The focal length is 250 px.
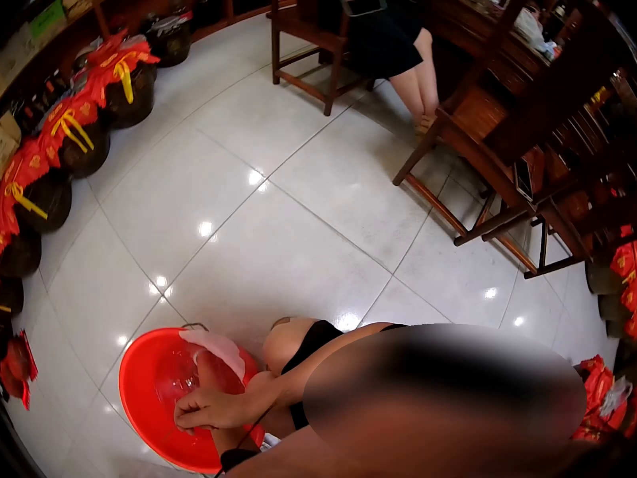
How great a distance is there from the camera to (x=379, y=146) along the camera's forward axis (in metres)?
1.028

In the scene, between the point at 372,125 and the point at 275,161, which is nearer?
the point at 275,161

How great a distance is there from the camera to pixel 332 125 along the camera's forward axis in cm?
102.5

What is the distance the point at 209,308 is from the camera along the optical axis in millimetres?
745

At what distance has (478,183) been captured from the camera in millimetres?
1003

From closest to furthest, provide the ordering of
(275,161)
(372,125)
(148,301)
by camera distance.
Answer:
(148,301), (275,161), (372,125)

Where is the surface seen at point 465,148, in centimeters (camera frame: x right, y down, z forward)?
(43.5, -26.7, 59.2)

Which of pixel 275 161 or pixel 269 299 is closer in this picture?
pixel 269 299

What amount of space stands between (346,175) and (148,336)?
2.868 feet

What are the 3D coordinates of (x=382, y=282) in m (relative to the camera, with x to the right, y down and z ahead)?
(0.223, 0.150, 0.824)

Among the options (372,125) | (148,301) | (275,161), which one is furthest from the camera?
(372,125)

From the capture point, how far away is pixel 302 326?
383 mm

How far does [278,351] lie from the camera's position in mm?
343

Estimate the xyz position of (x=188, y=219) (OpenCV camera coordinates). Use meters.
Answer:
(-0.456, -0.069, 0.772)

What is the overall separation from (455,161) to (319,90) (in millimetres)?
759

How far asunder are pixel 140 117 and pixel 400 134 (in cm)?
131.0

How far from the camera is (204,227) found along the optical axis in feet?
2.586

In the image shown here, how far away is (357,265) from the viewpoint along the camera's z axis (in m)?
0.837

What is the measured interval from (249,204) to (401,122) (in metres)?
0.825

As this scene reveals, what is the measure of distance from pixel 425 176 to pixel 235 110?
0.911m

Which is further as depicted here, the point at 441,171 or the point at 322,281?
the point at 441,171

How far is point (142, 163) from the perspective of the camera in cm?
81.1

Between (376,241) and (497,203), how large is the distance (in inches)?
24.96
